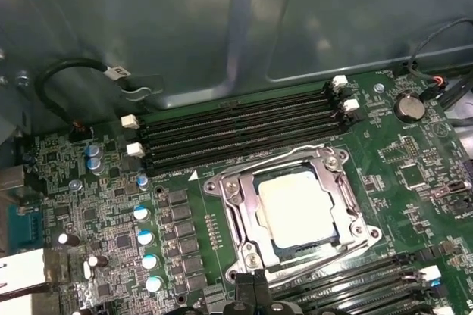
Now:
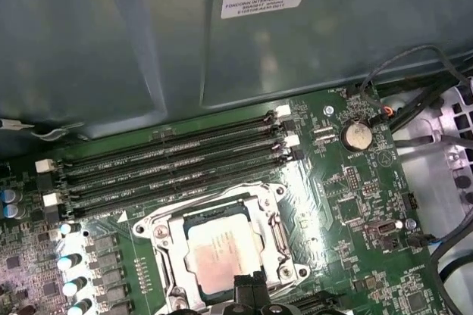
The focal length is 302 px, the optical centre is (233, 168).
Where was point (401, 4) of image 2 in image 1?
out of view
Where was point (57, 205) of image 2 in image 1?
[137, 156]
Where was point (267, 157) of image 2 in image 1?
[327, 125]
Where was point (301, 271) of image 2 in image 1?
[373, 232]
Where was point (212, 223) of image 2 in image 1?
[281, 179]
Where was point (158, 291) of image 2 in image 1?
[229, 248]
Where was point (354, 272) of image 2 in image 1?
[428, 236]
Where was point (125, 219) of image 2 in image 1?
[196, 177]
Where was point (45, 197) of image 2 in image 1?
[128, 146]
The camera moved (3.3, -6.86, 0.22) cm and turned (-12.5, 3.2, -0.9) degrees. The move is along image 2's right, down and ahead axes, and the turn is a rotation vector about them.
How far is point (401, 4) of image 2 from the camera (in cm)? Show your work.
Same point in image 1: out of view, so can't triangulate
Depth by eye ≈ 13.1 cm
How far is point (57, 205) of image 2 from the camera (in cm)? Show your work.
Same point in image 1: (137, 156)
Lens distortion: small
Corrected for the turn = (137, 156) rotated by (12.5, -3.2, 0.9) degrees = (115, 86)
Parallax in y = 86 - 205 = -119 px
Pixels from centre = 86 - 168 = -82 px
Depth = (focal length × move down - pixels from centre × move ahead) / parallax = (302 × (-6.86) - (-82) × 0.22) / (-119) = (-2071.72 - (-18.04)) / (-119) = -2053.68 / (-119) = 17.3 cm
